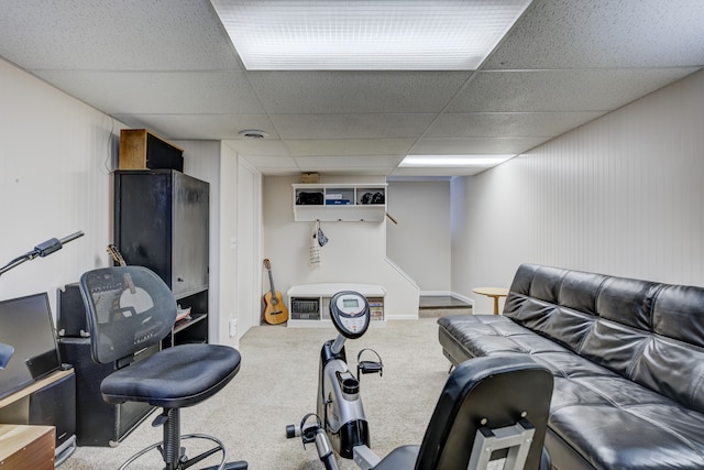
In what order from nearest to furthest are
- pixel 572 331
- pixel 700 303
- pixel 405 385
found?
pixel 700 303, pixel 572 331, pixel 405 385

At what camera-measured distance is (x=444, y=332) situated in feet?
9.06

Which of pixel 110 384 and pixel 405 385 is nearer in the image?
pixel 110 384

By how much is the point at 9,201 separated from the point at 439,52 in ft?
7.88

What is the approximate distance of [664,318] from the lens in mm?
1693

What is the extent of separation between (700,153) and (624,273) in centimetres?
88

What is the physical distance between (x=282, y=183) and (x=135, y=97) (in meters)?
2.81

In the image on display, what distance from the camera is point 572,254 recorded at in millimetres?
2771

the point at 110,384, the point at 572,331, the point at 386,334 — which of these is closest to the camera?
the point at 110,384

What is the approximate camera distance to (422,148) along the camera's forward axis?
10.8 feet

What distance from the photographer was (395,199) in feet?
19.9

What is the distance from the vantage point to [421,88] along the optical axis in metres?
1.97

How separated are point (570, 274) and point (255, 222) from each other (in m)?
3.81

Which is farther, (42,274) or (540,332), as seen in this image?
(540,332)

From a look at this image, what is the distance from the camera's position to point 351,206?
469 cm

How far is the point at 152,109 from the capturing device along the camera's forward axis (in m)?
2.28

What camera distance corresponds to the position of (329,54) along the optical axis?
1626 mm

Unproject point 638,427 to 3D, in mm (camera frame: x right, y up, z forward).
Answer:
(1121, -753, 1224)

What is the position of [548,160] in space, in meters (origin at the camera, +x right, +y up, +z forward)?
(1.93, 0.73, 3.07)

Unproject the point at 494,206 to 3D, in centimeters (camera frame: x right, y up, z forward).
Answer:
(190, 38, 418)

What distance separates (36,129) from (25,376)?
1.37 m

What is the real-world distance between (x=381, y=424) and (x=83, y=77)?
109 inches

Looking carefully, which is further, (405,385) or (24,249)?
(405,385)
